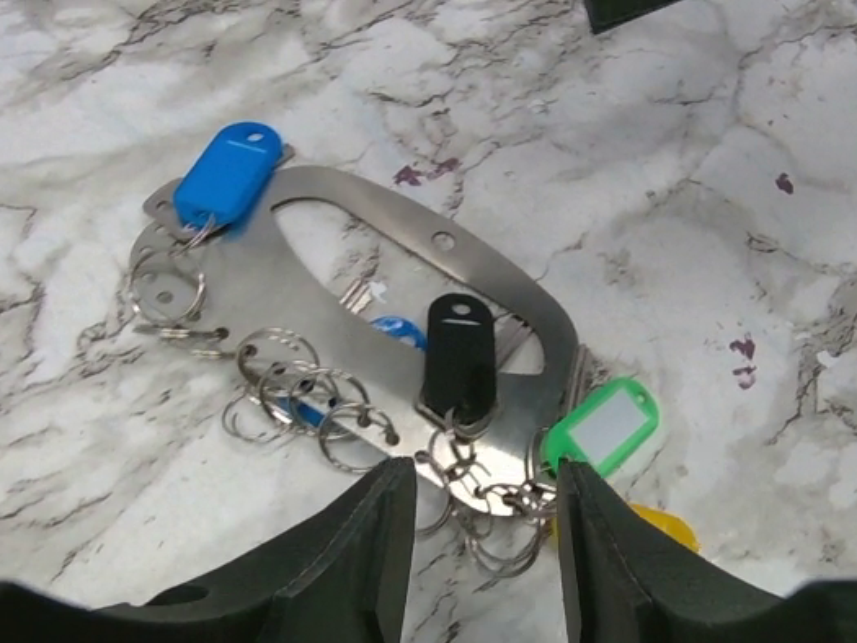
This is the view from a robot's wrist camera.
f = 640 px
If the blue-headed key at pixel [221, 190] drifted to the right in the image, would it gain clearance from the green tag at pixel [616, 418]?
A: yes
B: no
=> B: no
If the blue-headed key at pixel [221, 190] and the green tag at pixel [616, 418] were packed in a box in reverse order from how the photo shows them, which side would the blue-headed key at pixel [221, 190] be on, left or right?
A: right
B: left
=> A: right
